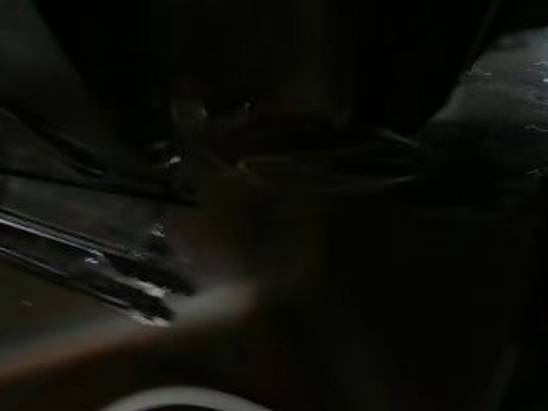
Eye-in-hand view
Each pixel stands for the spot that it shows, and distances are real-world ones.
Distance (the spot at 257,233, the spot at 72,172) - 0.127 metres.
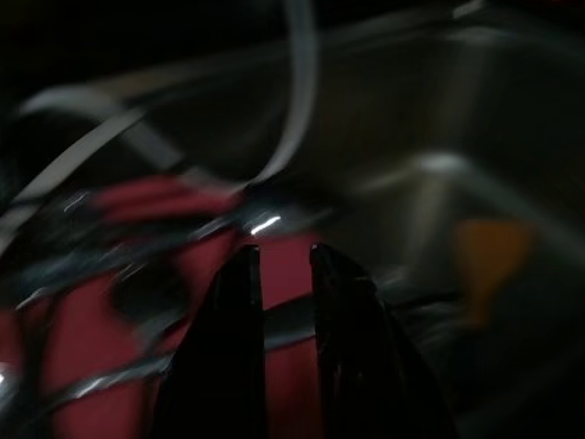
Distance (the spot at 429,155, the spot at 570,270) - 0.213 metres.
